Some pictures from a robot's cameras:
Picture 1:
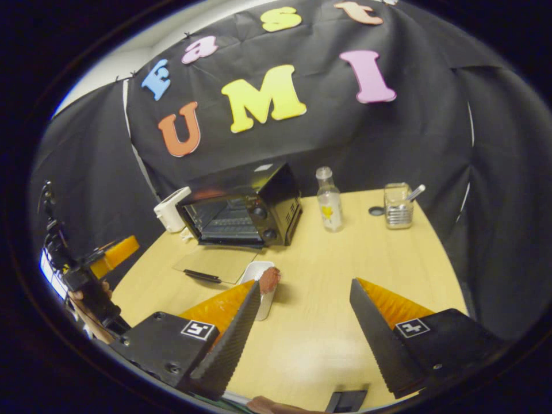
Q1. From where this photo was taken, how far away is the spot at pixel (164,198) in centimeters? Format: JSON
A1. {"value_cm": 111.2}

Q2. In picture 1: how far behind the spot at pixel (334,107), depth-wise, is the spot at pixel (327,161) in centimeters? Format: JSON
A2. {"value_cm": 13.0}

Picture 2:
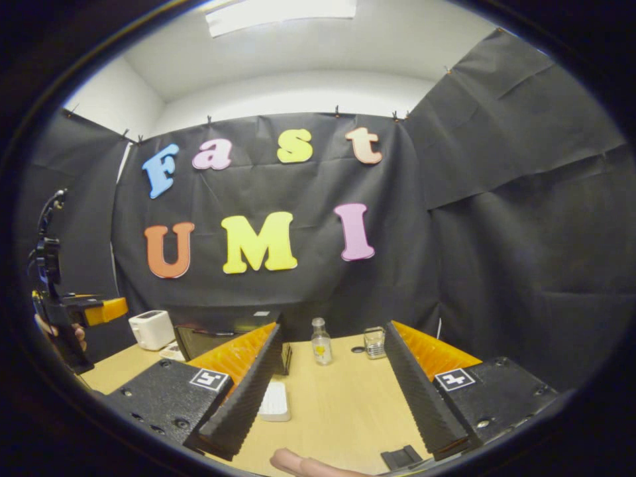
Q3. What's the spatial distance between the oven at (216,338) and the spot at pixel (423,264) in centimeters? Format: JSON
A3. {"value_cm": 103.6}

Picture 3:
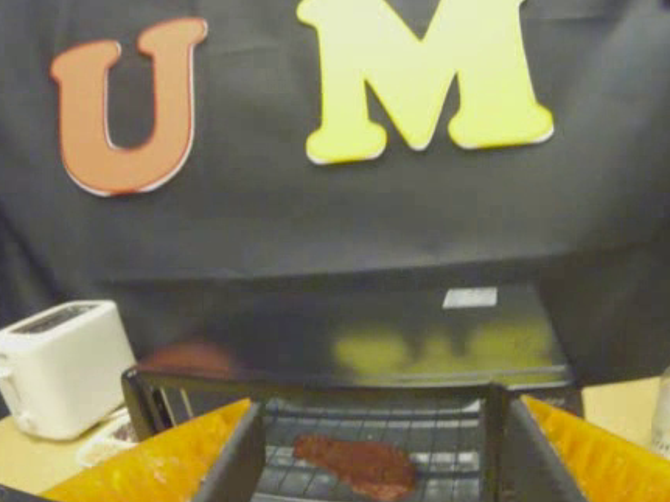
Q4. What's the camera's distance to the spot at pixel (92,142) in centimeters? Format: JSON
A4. {"value_cm": 77.0}

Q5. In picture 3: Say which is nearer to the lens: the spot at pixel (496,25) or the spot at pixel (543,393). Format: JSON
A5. {"value": "spot at pixel (543,393)"}

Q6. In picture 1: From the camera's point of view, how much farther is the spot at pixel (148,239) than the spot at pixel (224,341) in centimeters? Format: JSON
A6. {"value_cm": 98.3}

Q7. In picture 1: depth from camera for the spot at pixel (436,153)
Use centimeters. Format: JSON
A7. {"value_cm": 57.9}

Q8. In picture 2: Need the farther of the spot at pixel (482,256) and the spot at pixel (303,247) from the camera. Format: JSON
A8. {"value": "spot at pixel (303,247)"}

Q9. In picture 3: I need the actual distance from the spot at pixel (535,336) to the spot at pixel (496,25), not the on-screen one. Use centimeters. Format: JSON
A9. {"value_cm": 55.3}

